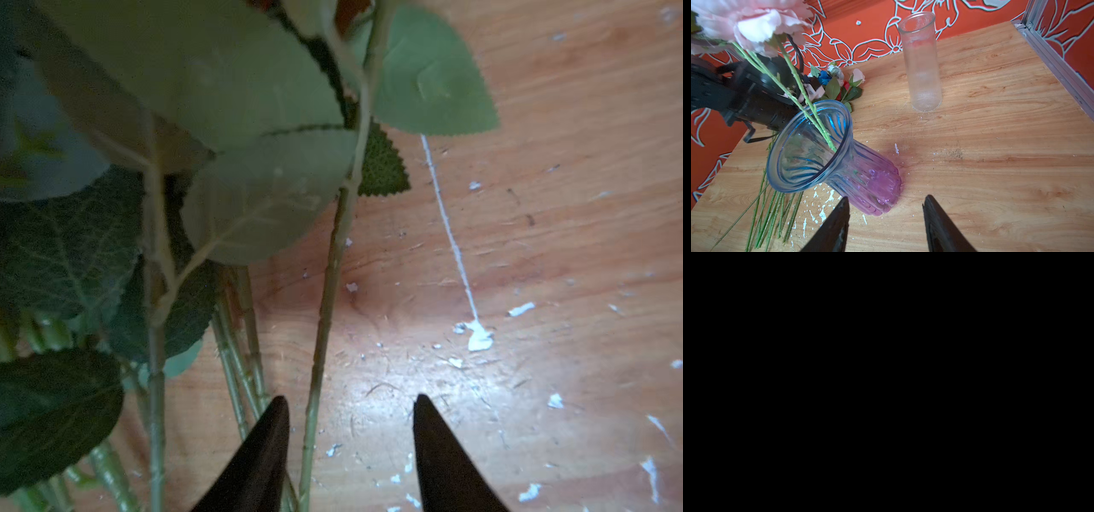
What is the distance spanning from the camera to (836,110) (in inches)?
6.70

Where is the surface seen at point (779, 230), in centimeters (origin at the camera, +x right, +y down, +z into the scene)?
(-26.2, 24.6, 34.1)

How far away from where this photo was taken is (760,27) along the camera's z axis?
0.108 m

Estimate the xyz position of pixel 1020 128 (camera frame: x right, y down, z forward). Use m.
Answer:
(0.275, 0.013, 0.290)

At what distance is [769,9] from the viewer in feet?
0.362

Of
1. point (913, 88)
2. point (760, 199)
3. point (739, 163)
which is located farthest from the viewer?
point (739, 163)

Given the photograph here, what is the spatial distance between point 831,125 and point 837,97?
321 millimetres

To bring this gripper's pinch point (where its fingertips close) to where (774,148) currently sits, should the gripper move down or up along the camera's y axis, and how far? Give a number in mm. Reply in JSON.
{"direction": "up", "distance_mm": 22}

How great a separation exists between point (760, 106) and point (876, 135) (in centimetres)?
25.3

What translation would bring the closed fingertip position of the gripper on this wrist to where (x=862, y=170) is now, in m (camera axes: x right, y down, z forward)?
(-0.034, 0.012, 0.100)

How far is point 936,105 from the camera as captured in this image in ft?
1.244

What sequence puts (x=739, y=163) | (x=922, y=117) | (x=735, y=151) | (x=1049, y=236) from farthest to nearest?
(x=735, y=151), (x=739, y=163), (x=922, y=117), (x=1049, y=236)

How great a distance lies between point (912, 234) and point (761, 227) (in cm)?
39.2

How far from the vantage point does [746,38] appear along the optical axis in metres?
0.109

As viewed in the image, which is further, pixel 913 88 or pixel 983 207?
pixel 913 88

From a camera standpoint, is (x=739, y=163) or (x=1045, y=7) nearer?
(x=1045, y=7)

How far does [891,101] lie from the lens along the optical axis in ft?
1.484

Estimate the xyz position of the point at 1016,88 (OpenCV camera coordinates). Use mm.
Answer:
(311, -74, 338)

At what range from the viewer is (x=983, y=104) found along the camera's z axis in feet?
1.129

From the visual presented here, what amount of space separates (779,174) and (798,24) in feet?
0.446

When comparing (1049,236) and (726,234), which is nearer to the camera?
(1049,236)

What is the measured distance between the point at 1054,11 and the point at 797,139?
2.325 feet

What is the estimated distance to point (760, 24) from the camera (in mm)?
108

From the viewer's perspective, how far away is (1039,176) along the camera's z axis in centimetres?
24.2

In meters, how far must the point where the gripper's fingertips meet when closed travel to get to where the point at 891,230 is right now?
0.226

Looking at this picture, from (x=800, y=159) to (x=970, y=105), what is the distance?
1.227 feet

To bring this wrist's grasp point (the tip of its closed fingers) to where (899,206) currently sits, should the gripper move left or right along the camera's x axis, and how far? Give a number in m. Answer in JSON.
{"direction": "right", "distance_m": 0.025}
